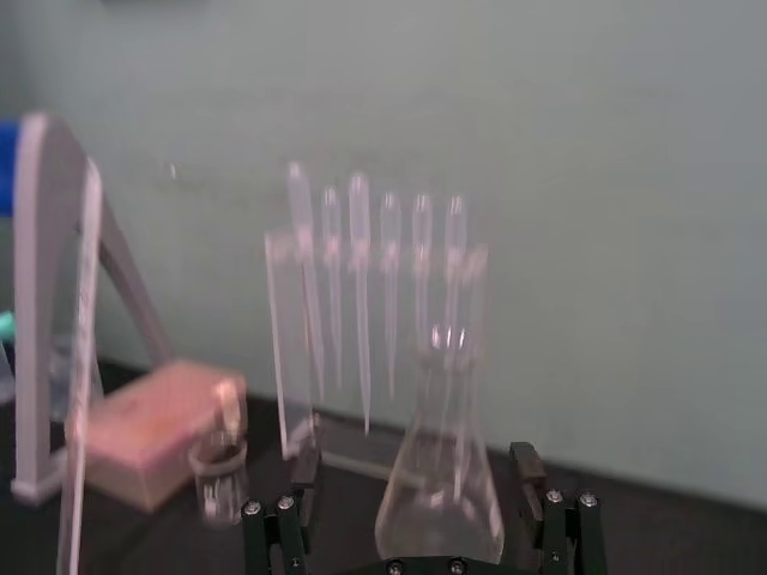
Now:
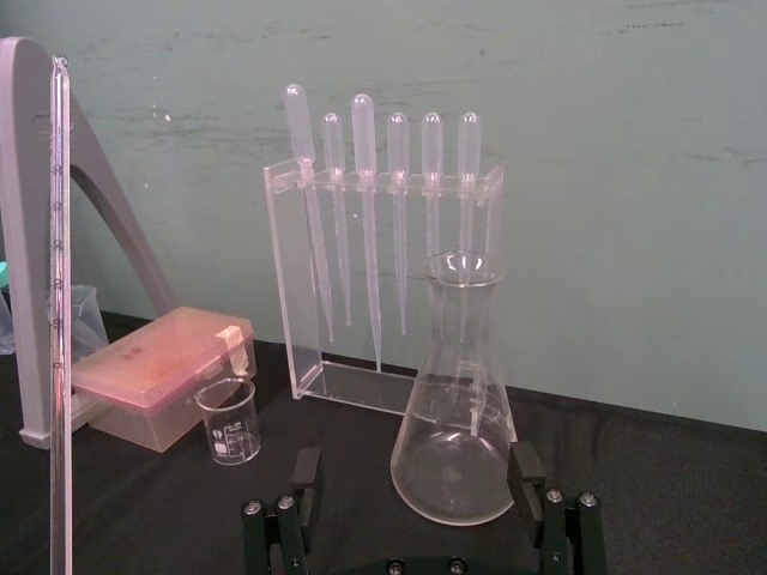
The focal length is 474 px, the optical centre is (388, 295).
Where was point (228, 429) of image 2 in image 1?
[218, 485]
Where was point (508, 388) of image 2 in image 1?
[490, 453]
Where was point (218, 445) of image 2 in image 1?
[208, 502]
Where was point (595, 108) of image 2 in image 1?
[576, 180]
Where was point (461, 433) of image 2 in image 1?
[444, 497]
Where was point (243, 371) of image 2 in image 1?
[236, 427]
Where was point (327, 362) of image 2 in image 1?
[317, 418]
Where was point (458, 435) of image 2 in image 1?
[441, 499]
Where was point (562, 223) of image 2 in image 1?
[546, 284]
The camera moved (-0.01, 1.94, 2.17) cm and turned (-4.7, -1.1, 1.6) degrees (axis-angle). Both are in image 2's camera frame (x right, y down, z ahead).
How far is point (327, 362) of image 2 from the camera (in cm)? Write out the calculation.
Same point in image 1: (317, 418)
Lens distortion: small
Corrected for the turn = (317, 418) rotated by (4.7, 1.1, -1.6) degrees = (330, 379)
Disparity in y = 379 − 362 = 17 px
Pixels from centre = 379 − 295 = 84 px
Depth = (focal length × move down − pixels from centre × move ahead) ÷ disparity = (474 × 1.94 − 84 × 2.17) ÷ 17 = (919.56 − 182.28) ÷ 17 = 737.28 ÷ 17 = 43.4 cm
